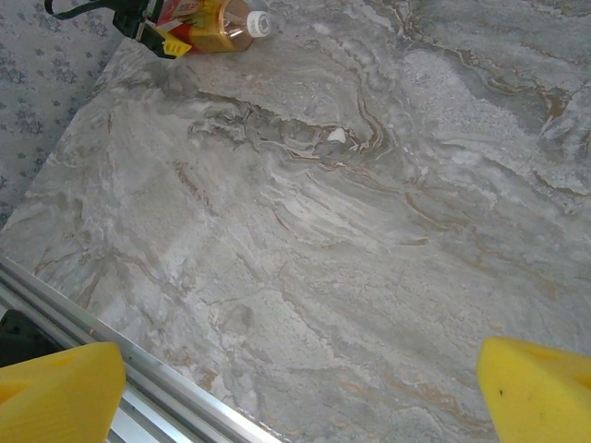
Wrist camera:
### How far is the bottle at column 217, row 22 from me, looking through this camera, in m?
0.469 m

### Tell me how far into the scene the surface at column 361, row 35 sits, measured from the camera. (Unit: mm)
437 mm

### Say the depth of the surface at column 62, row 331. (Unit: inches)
17.7 in

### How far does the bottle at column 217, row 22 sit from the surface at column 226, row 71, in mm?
65 mm

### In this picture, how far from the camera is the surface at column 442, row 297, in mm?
288 mm

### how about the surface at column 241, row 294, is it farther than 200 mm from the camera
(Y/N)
Y

